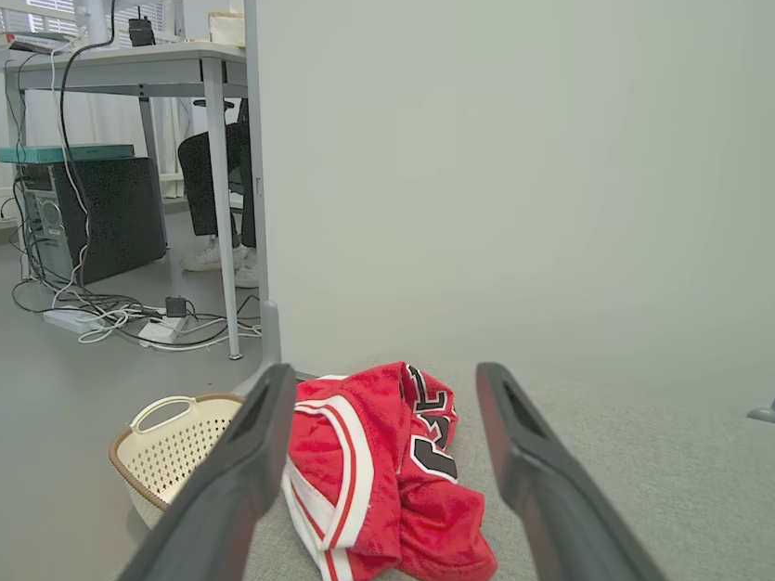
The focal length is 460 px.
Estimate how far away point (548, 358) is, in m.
0.840
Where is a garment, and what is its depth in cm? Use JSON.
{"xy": [385, 512], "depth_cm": 25.9}
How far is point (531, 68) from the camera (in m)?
0.683
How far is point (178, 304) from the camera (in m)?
1.470
